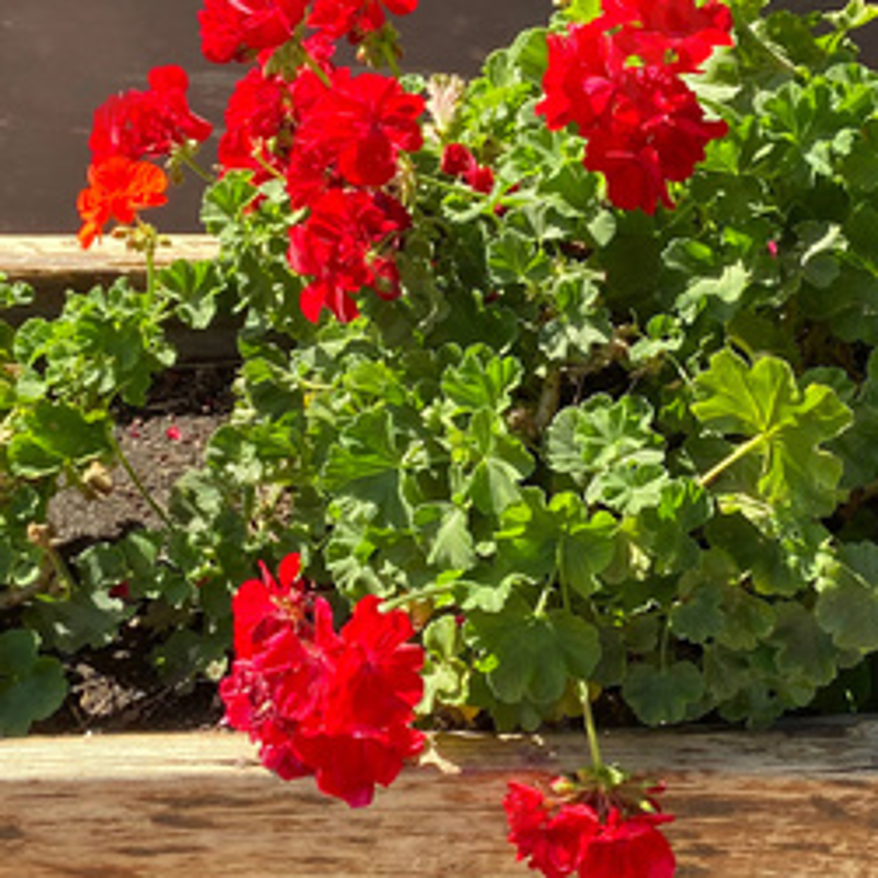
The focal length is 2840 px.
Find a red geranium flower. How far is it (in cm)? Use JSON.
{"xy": [323, 687], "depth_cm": 134.0}
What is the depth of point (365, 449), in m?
1.479
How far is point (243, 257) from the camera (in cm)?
164.3
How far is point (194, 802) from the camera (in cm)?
145.5
